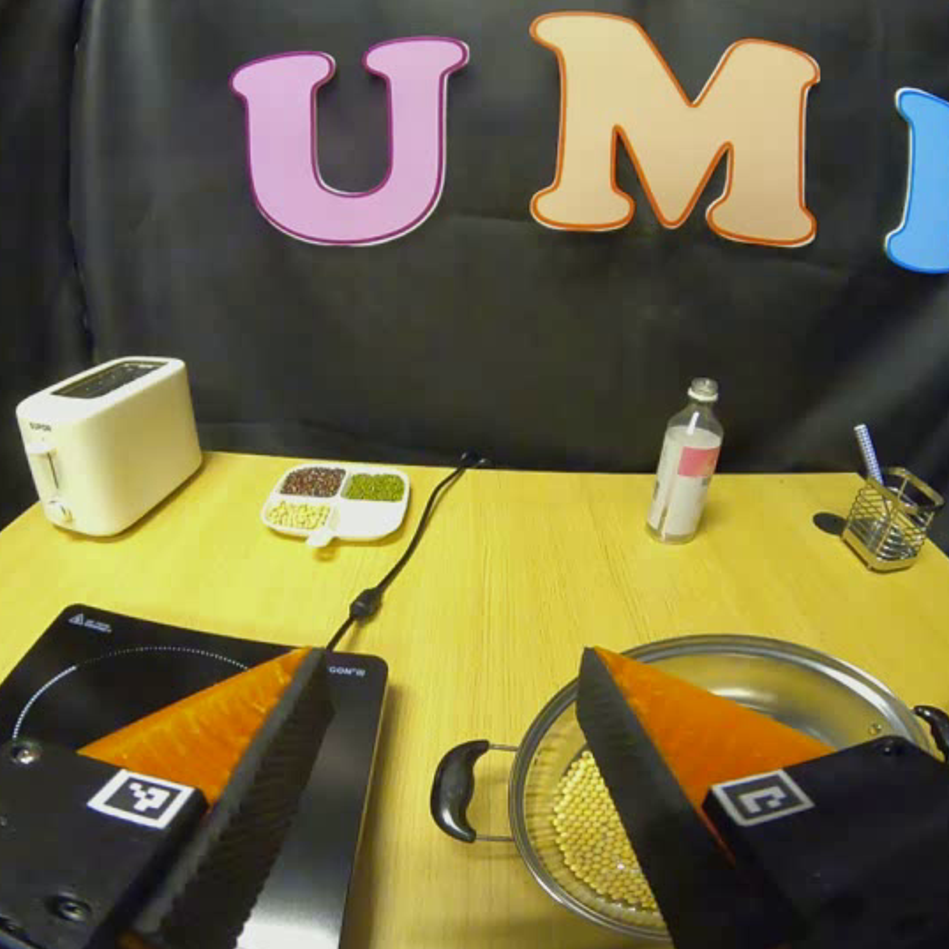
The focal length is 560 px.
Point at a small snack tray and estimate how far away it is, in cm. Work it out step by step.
Position in the image: (316, 485)
Endpoints: (266, 496), (407, 505)
Apparent size = √((407 - 266)² + (505 - 496)²) = 141 px
Actual size ≈ 15.1 cm
Depth = focal length · actual size / apparent size = 560 · 15.1 / 141 = 60.0 cm
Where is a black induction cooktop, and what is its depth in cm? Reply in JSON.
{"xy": [112, 665], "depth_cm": 29.8}
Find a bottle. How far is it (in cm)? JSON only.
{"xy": [692, 433], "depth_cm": 50.9}
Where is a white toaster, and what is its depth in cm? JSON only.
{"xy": [112, 445], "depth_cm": 50.3}
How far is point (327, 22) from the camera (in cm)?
52.2
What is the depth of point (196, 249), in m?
0.671
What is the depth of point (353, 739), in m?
0.275
